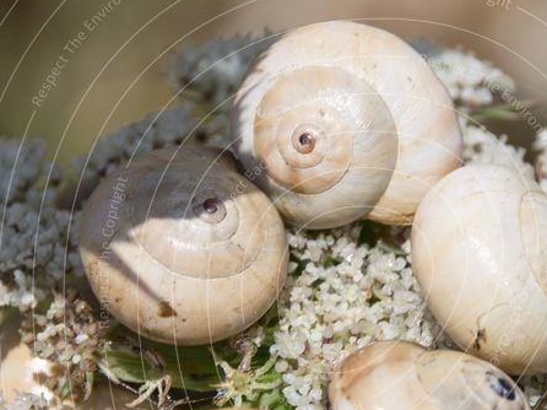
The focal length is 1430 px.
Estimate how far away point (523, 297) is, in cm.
9.7
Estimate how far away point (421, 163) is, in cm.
10.2
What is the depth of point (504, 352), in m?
0.10
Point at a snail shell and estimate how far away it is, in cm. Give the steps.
Pixel: (344, 125)
Edge pixels: (236, 98), (459, 155)
Apparent size = sqrt((459 - 236)**2 + (155 - 98)**2) = 230 px
Physical size ~ 1.6 cm
Depth = focal length * physical size / apparent size = 1430 * 1.6 / 230 = 9.9 cm
